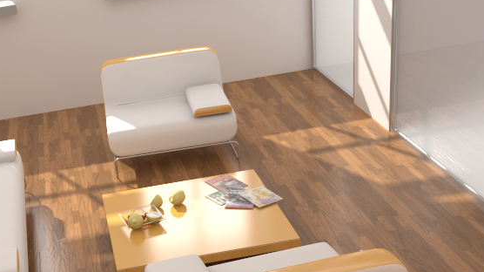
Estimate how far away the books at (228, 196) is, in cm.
473.2
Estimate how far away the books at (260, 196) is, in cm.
463.2
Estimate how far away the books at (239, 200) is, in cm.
464.7
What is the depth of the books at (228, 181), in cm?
488.1
